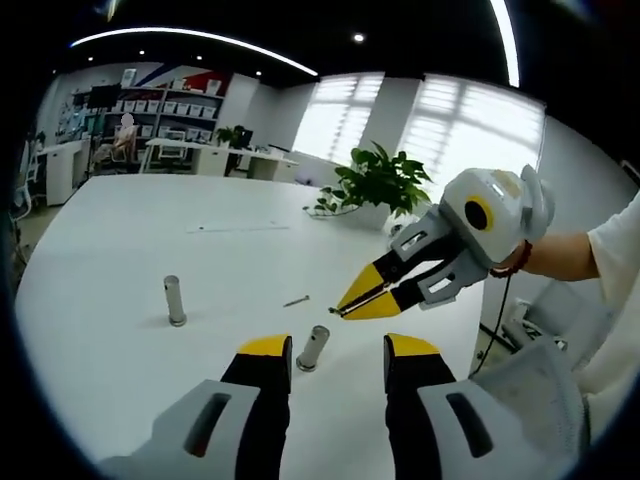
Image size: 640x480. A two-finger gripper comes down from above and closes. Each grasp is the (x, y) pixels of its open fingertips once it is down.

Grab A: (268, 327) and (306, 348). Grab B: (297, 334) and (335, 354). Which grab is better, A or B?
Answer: B

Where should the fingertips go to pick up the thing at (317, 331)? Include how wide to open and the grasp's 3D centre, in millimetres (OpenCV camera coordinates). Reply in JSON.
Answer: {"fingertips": [[296, 341], [329, 356]], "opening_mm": 41, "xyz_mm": [-24, 116, 212]}

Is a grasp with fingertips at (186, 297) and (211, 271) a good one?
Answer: No

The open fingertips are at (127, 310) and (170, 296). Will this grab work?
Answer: No

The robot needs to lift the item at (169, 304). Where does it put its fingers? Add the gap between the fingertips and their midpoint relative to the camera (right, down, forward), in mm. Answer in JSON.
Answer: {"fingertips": [[158, 302], [189, 298]], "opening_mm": 42, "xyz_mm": [-187, 66, 188]}

